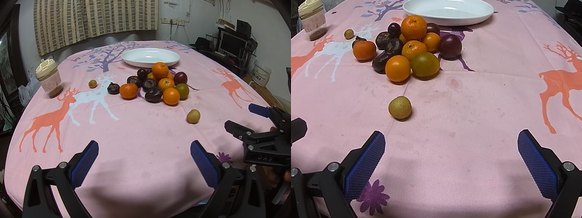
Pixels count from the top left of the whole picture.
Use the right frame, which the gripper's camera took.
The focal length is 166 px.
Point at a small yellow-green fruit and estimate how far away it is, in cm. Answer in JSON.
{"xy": [399, 107], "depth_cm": 17.3}
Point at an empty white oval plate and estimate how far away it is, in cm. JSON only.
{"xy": [448, 9], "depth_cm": 46.8}
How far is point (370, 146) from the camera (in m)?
0.09
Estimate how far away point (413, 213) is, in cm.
10.7
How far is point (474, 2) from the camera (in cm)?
49.2
